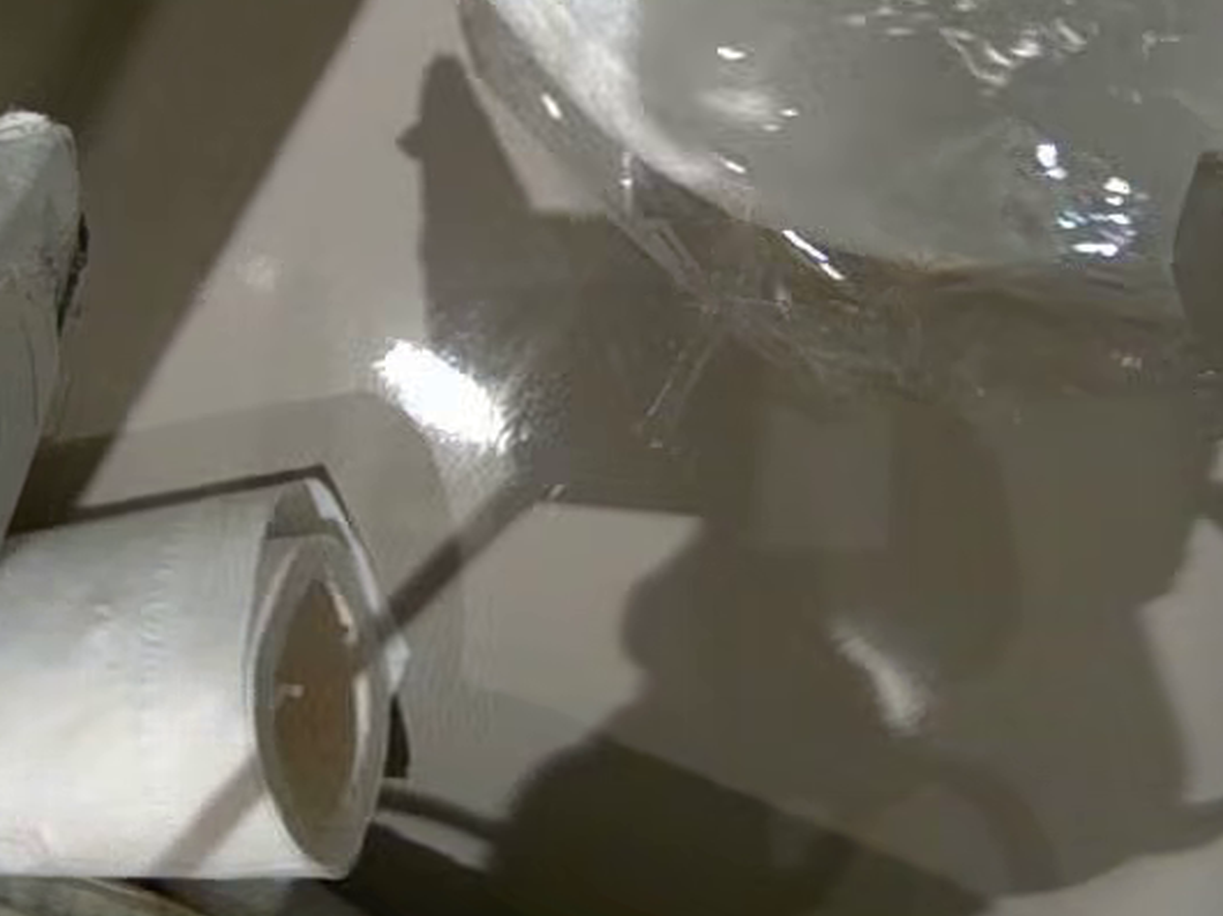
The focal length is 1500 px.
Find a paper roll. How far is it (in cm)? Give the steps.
Pixel: (174, 691)
Edges: (144, 874), (149, 512)
Apparent span = √((149 - 144)² + (874 - 512)²) = 362 px
True span ≈ 6.3 cm
Distance = focal length · true span / apparent span = 1500 · 6.3 / 362 = 26.1 cm
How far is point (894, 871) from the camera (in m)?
0.284
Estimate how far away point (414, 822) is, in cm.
31.4
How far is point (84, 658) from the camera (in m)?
0.259
